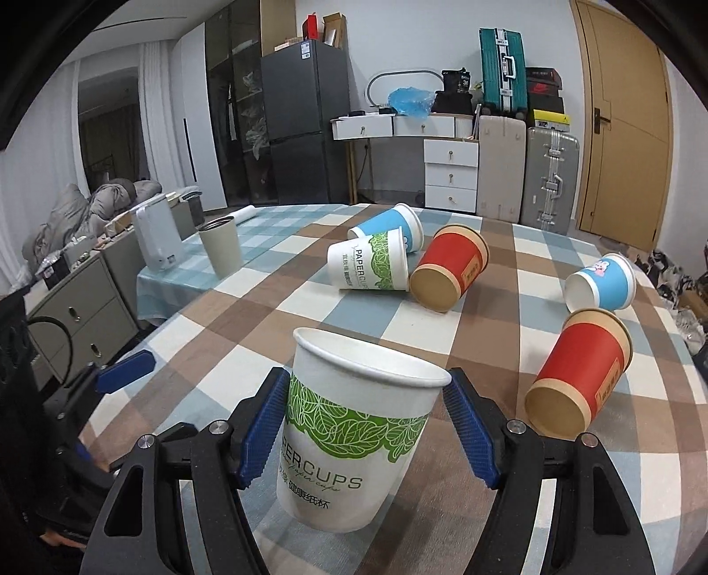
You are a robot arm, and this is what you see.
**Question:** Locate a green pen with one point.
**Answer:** I can't answer that: there isn't a green pen in the photo.

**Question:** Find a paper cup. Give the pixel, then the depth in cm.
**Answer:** [354, 438], 8 cm

